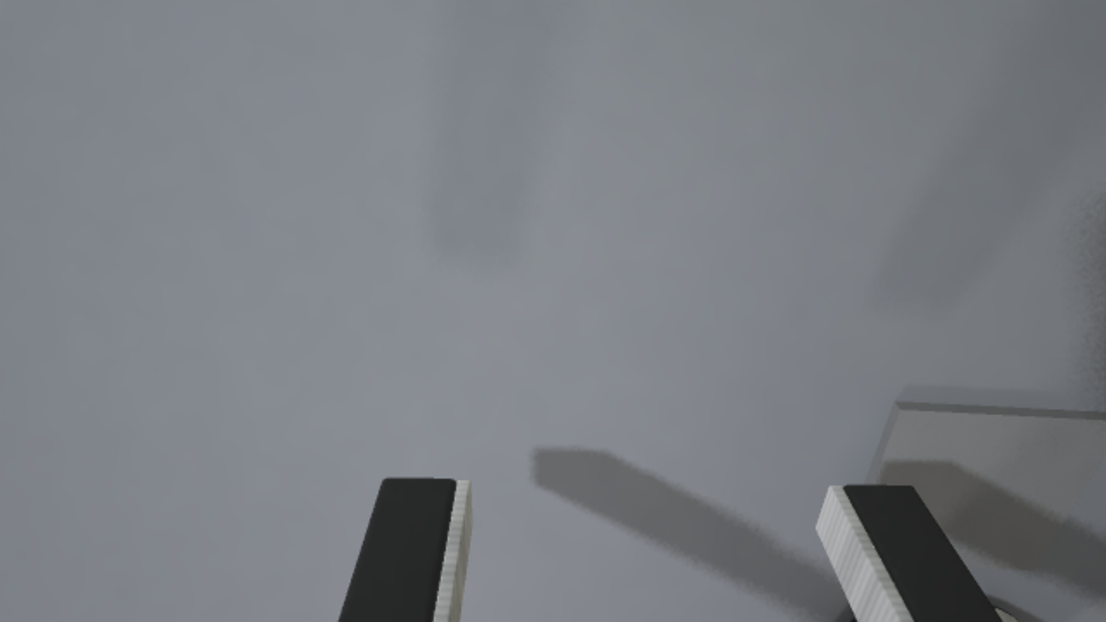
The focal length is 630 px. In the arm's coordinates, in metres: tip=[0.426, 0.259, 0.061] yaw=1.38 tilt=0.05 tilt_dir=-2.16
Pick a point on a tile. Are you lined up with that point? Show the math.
Tile: at (992, 474)
Spot straight below the gripper: (637, 418)
Error right in the image: about 0.079 m
Error up in the image: about -0.008 m
Image right, in the arm's axes = (cos(yaw), sin(yaw)) = (cos(1.38), sin(1.38)) = (0.190, 0.982)
Image up, in the arm's axes = (-sin(yaw), cos(yaw)) = (-0.982, 0.190)
Move = error right * image right + error up * image up = 0.079 * (0.190, 0.982) + (-0.008) * (-0.982, 0.190) = (0.023, 0.076) m
Target = tip + move = (0.426, 0.259) + (0.023, 0.076) = (0.449, 0.335) m
Length of the move = sqrt(0.023^2 + 0.076^2) = 0.079 m
Lined up (within 0.02 m)? 0.079 >= 0.02, so no
